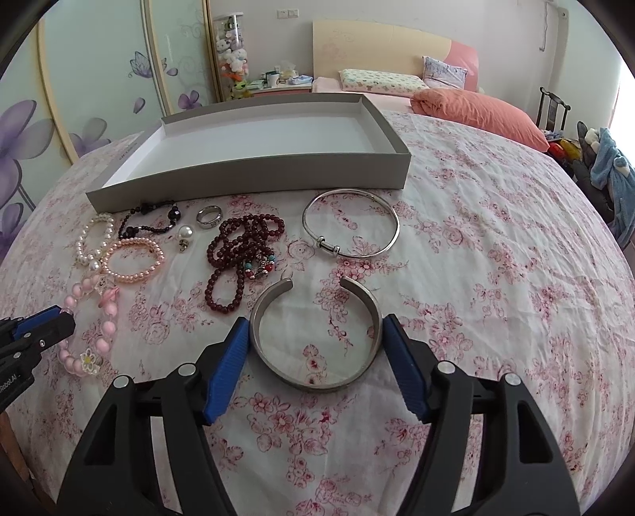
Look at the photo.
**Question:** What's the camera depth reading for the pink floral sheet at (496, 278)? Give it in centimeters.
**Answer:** 13.8 cm or so.

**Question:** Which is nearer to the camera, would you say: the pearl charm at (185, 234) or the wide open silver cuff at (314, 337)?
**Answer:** That would be the wide open silver cuff.

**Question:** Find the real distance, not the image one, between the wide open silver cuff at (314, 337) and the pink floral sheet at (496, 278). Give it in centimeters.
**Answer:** ~13.2 cm

